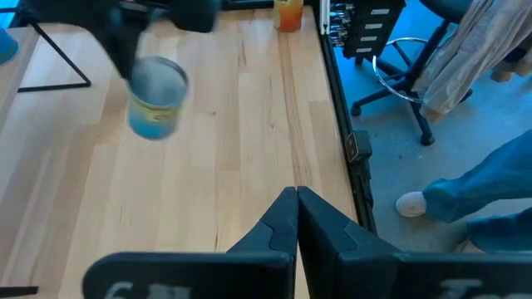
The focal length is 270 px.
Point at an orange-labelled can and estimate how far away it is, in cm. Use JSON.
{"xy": [288, 25], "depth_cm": 62.6}
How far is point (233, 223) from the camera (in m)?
0.45
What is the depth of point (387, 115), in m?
1.50
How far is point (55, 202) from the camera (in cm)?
47.1
